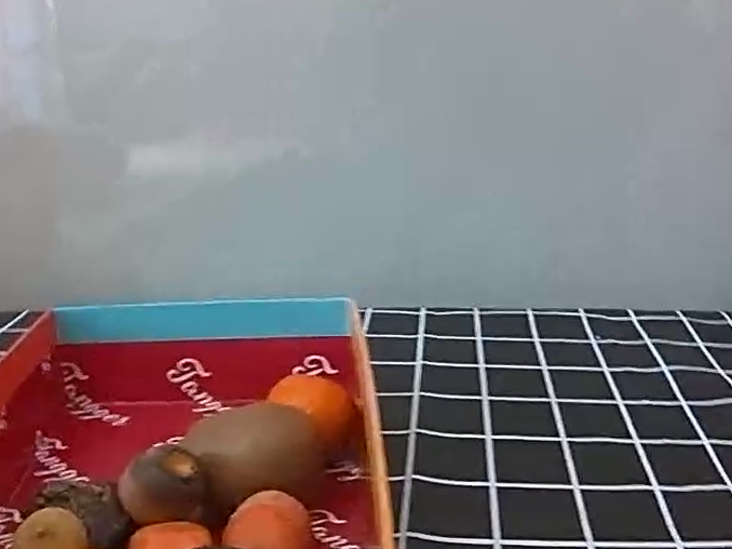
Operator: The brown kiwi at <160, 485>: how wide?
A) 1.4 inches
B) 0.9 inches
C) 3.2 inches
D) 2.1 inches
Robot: A
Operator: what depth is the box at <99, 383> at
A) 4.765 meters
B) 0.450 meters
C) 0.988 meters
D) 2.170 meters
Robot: B
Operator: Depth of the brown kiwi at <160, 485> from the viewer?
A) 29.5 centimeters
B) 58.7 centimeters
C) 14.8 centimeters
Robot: A
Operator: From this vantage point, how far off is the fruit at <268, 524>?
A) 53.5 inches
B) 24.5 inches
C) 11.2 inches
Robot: C
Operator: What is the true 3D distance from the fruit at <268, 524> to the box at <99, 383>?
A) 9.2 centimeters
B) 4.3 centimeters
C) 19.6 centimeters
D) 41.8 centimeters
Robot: C
